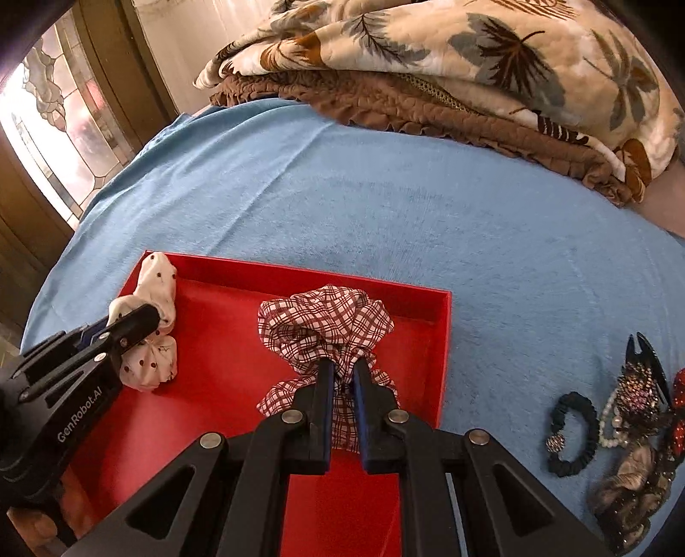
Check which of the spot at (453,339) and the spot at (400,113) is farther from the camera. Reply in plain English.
I think the spot at (400,113).
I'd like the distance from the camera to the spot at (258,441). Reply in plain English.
Somewhere near 6.1 cm.
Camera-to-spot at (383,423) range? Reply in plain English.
Somewhere near 7.2 cm.
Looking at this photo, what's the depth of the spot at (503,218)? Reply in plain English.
I'd say 19.8 cm.
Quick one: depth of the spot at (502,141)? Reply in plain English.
Estimated at 24.4 cm.
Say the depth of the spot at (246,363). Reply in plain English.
15.7 cm or so.
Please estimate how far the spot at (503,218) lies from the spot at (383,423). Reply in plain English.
Approximately 21.7 cm.
